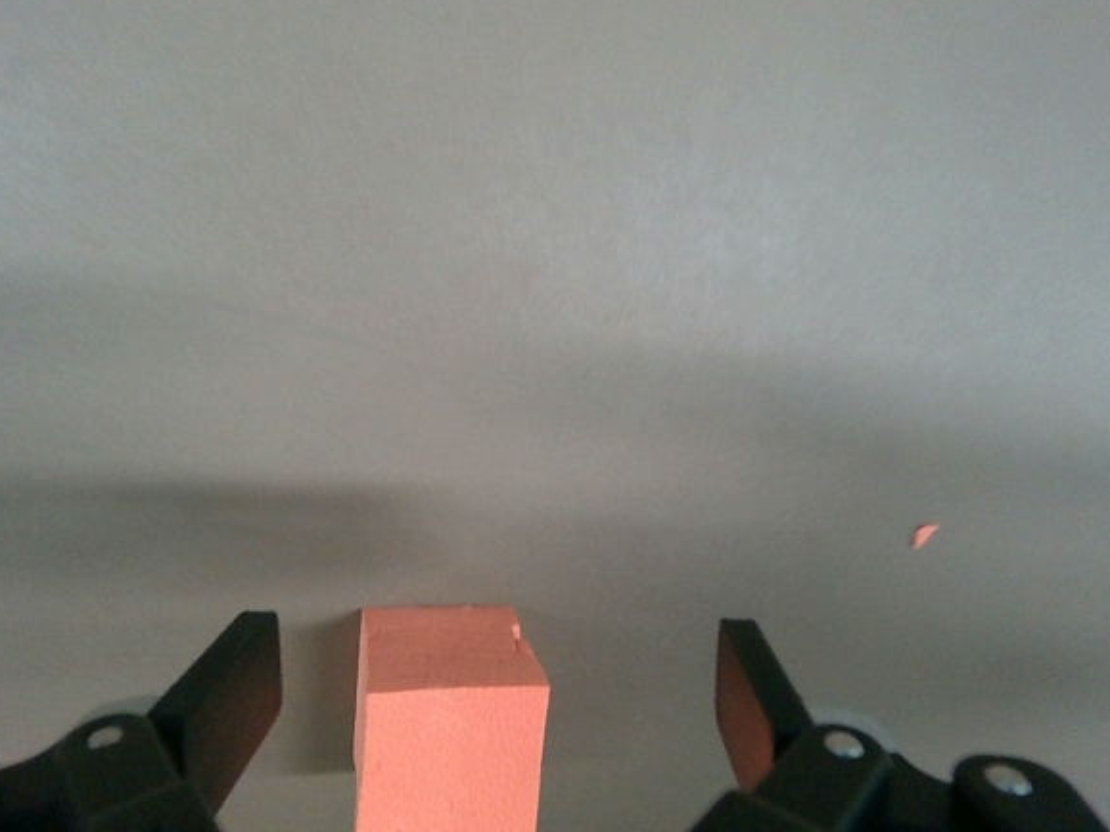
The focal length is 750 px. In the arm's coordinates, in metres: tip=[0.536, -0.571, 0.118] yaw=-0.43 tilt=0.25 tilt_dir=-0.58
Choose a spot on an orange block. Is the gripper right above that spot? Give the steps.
Orange block: pixel (449, 727)
Where the gripper would land: (439, 504)
Gap right in the picture ≈ -0.005 m
Gap up in the picture ≈ -0.053 m
Picture right, in the arm's axes = (cos(yaw), sin(yaw)) = (cos(-0.43), sin(-0.43)) = (0.909, -0.417)
Picture up, in the arm's axes = (-sin(yaw), cos(yaw)) = (0.417, 0.909)
Move = gap right × picture right + gap up × picture up = -0.005 × (0.909, -0.417) + (-0.053) × (0.417, 0.909) = (-0.027, -0.046) m
Target = tip + move = (0.536, -0.571) + (-0.027, -0.046) = (0.509, -0.617) m
Length of the move = √((-0.027)² + (-0.046)²) = 0.053 m
Lined up (within 0.02 m)? 0.053 ≥ 0.02, so no
